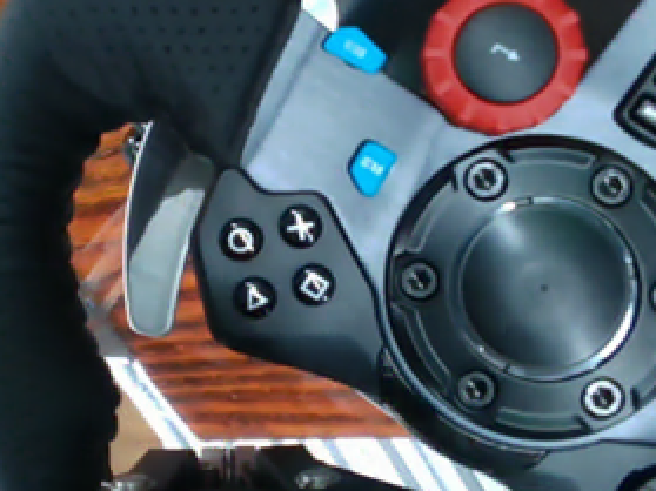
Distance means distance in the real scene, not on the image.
the spot at pixel column 619, row 257 distance from the spot at pixel column 193, row 149: 10.1 cm
spatial distance the spot at pixel column 55, row 384 to the spot at pixel column 391, row 196: 8.9 cm
the spot at pixel column 647, row 203 camera range: 25.0 cm
depth to the spot at pixel column 193, row 149: 24.8 cm
lens-to-spot at pixel column 619, row 257 distance: 25.2 cm
Euclidean the spot at pixel column 492, row 367–the spot at pixel column 353, row 207: 4.9 cm
the spot at pixel column 492, row 367 depth estimate: 25.3 cm
distance camera to the spot at pixel column 353, row 207: 25.1 cm
